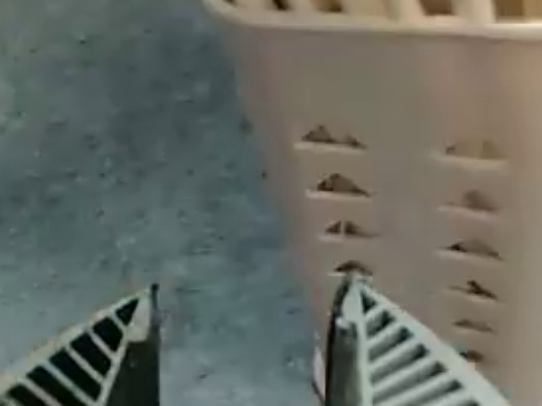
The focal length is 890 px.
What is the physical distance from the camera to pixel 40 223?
13.26 inches

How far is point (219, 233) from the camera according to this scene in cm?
33.0

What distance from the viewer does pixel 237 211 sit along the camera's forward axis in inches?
13.24

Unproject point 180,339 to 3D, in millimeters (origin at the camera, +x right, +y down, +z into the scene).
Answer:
(-31, 46, 304)

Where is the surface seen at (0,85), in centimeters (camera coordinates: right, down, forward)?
(-12.0, -5.2, 38.9)

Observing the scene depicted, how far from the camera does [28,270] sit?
327mm

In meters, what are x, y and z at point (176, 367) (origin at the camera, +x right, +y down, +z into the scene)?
(-0.031, 0.055, 0.298)

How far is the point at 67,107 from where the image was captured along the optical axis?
378 mm

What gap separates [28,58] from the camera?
0.40m

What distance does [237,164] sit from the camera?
35.0 centimetres

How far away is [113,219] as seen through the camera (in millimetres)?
336

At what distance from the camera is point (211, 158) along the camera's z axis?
35.3 centimetres
